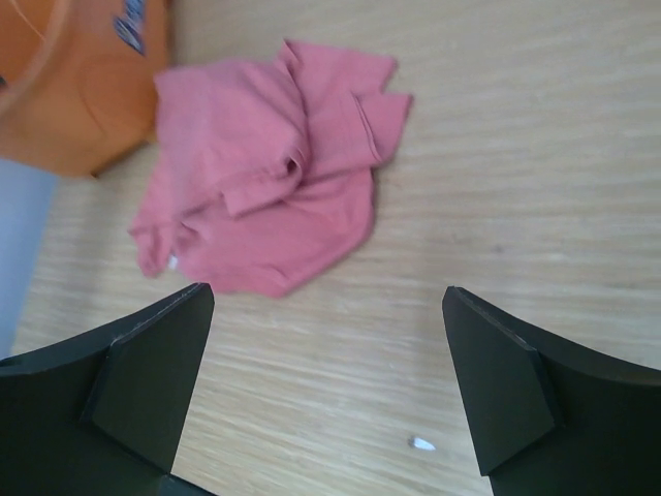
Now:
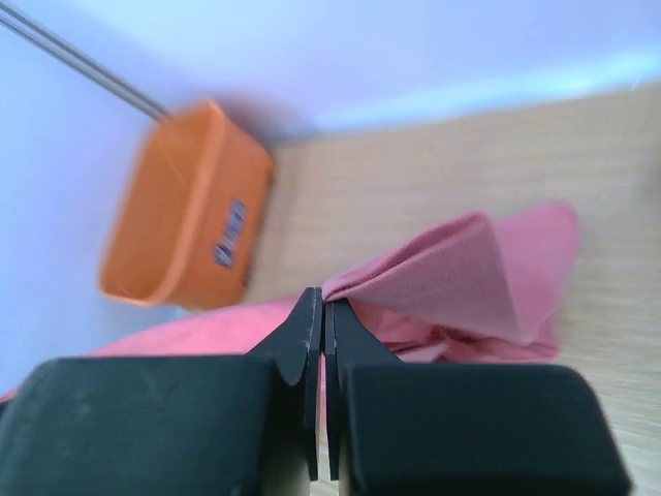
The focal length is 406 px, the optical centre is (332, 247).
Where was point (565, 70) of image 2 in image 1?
out of view
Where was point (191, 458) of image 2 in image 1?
on the gripper
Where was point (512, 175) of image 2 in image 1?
out of view
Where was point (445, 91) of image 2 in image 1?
out of view
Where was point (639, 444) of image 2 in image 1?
[586, 210]
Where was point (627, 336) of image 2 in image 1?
[572, 77]
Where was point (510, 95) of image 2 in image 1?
out of view
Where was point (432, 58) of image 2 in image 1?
out of view
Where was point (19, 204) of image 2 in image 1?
out of view
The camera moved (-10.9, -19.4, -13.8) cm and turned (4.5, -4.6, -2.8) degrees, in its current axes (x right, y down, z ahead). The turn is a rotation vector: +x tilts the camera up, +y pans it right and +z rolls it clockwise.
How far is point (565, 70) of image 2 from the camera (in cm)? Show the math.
In image 1: out of view, so can't triangulate
Depth ~ 54.6 cm
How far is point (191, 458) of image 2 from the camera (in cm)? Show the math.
In image 1: it moves with the camera, so can't triangulate
Depth ~ 3.0 cm
